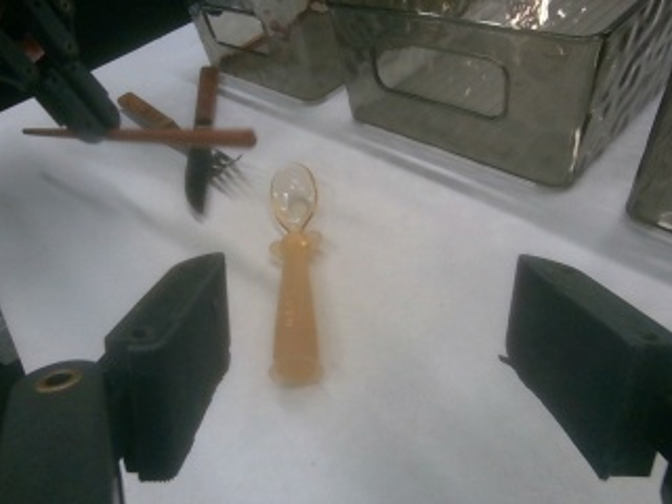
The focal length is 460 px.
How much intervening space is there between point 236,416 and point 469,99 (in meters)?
0.184

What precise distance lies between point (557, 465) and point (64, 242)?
0.936 ft

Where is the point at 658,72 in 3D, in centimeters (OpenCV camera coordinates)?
(17.2, -9.6, 24.5)

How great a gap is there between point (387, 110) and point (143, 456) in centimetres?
24.9

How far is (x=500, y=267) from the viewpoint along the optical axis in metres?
0.205

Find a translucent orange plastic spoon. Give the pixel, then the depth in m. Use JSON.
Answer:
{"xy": [295, 305], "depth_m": 0.196}

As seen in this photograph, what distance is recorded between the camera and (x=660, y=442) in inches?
2.75

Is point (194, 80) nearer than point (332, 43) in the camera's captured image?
No

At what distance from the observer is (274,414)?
0.177m

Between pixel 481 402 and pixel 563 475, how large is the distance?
0.108 ft

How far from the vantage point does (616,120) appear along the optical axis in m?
0.231

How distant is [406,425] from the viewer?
6.51 inches

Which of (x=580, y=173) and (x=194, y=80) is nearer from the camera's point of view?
(x=580, y=173)

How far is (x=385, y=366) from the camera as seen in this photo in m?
0.183

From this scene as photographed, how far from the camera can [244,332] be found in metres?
0.207

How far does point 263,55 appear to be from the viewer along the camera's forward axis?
0.340m

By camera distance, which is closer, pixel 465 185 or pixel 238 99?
pixel 465 185

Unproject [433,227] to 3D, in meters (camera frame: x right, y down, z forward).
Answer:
(0.049, -0.012, 0.230)
